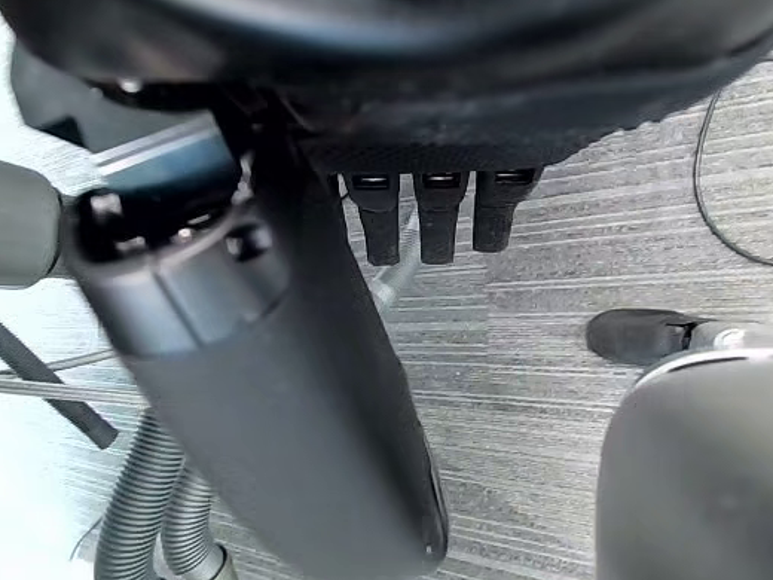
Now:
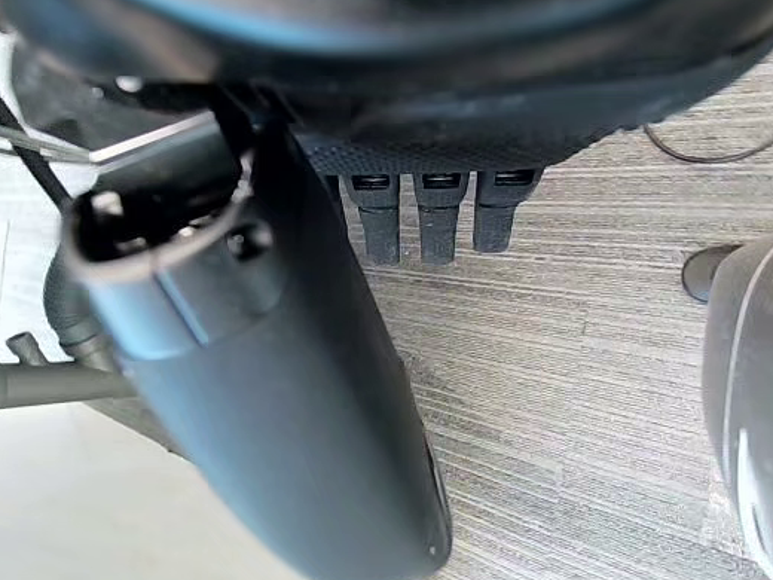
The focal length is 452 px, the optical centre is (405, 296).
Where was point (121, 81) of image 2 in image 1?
on the gripper
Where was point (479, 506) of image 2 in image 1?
out of view
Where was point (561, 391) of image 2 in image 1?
hidden
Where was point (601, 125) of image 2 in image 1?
on the gripper
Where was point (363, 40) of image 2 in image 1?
on the gripper
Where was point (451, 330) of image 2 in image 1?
[523, 456]
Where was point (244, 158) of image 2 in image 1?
on the gripper
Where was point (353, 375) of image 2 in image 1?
on the gripper
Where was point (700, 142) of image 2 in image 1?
[771, 237]
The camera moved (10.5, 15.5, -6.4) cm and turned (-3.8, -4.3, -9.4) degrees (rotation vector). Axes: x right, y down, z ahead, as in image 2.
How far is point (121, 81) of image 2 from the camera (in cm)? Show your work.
Same point in image 1: it moves with the camera, so can't triangulate
Depth by eye ~ 4.6 cm
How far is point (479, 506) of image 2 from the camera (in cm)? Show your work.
Same point in image 1: out of view, so can't triangulate
Depth by eye ~ 66.0 cm
